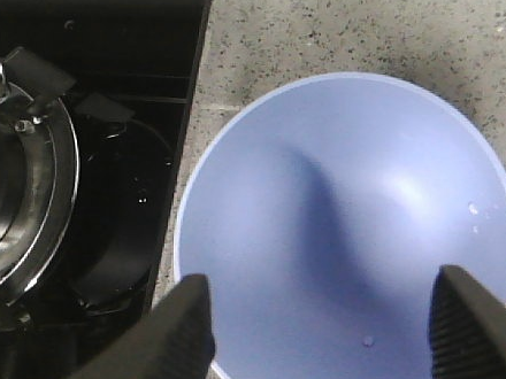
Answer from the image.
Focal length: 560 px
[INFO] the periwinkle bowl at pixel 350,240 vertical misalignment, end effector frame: Down by 7 centimetres.
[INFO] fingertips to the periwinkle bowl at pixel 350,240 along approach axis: 16 centimetres.
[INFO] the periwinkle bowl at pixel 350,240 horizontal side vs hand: Right.
